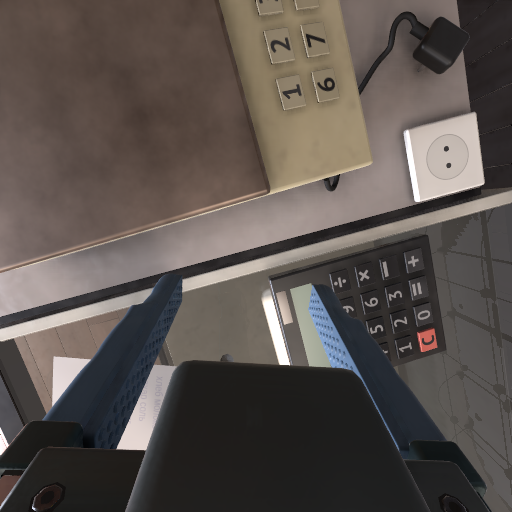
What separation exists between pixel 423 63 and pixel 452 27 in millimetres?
34

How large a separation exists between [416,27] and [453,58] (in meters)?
0.048

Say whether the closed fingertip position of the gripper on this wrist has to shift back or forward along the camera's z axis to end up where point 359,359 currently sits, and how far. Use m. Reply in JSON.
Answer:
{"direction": "back", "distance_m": 0.063}

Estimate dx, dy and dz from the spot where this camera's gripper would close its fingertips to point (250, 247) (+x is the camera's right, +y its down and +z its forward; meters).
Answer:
(-0.001, -0.031, 0.182)

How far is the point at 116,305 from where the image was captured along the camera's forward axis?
0.352 metres

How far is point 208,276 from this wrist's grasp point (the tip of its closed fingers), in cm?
19.3

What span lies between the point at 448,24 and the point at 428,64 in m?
0.034

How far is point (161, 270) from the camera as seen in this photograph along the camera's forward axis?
13.64 inches

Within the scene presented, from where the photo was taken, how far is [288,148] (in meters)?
0.273

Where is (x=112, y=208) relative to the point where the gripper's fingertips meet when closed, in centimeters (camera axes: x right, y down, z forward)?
(-11.7, -6.1, 8.1)

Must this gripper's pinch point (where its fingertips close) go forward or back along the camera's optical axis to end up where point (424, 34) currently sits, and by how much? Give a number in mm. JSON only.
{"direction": "forward", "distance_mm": 125}

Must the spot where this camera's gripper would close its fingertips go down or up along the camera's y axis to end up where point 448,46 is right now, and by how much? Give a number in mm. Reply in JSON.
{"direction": "up", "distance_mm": 227}

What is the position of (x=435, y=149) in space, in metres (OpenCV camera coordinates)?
(0.205, -0.122, 0.333)

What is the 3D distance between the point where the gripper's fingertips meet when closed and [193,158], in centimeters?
13.9

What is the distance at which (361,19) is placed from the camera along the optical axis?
0.318 m

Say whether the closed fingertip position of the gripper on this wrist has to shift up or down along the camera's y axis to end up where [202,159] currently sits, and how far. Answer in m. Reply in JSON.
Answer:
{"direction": "up", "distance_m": 0.103}

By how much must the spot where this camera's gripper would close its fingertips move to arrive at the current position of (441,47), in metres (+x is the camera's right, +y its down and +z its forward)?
(0.188, -0.226, 0.120)

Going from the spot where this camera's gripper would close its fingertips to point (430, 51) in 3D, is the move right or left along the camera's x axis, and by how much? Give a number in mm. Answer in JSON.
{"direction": "right", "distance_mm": 179}

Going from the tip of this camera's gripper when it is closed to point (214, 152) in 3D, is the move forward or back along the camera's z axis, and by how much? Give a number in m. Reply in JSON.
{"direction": "forward", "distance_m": 0.080}

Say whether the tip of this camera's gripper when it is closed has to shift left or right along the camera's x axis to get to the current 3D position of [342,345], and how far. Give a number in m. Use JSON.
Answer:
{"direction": "right", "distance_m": 0.039}
